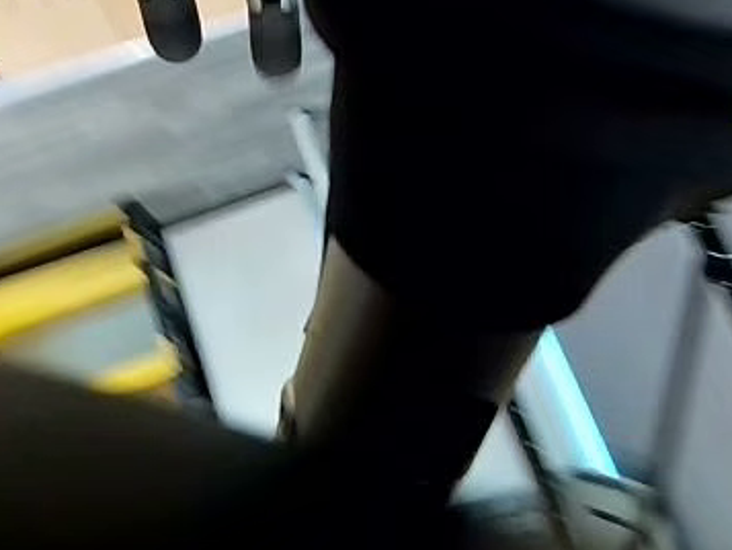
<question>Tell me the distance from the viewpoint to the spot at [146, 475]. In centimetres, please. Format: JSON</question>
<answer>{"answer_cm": 9.0}</answer>
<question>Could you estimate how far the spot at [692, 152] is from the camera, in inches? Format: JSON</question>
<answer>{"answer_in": 3.3}</answer>
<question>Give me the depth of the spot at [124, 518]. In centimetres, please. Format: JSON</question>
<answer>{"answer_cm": 8.4}</answer>
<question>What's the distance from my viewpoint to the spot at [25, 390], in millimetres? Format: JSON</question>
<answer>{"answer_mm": 96}</answer>
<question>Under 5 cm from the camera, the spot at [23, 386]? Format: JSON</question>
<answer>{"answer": false}</answer>
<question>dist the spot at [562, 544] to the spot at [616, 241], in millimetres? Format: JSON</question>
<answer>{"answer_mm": 49}</answer>
